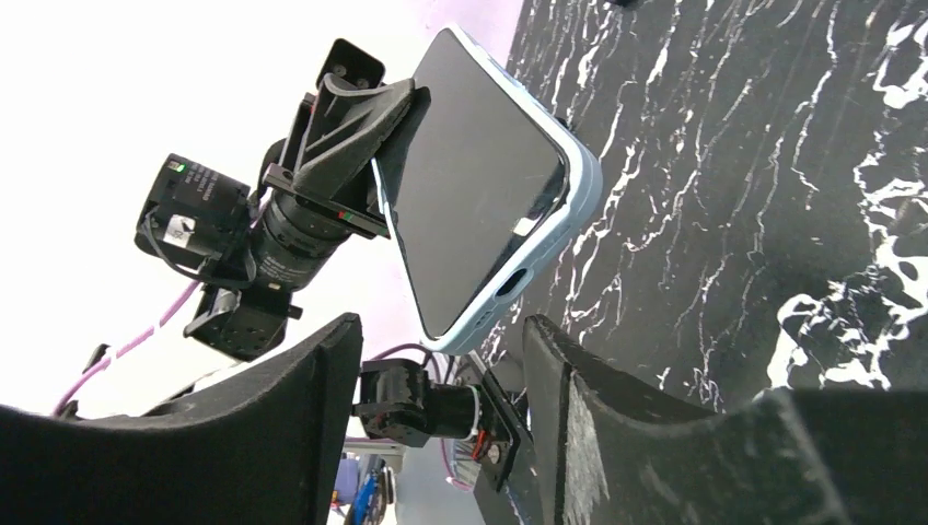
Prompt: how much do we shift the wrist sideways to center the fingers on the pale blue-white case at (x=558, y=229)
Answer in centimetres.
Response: 3.1 to the right

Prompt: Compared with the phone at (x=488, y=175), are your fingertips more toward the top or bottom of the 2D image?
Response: bottom

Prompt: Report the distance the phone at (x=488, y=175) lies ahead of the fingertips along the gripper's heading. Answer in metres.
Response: 0.032

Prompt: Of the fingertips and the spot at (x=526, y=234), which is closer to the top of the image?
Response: the spot at (x=526, y=234)

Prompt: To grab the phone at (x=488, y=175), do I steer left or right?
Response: right

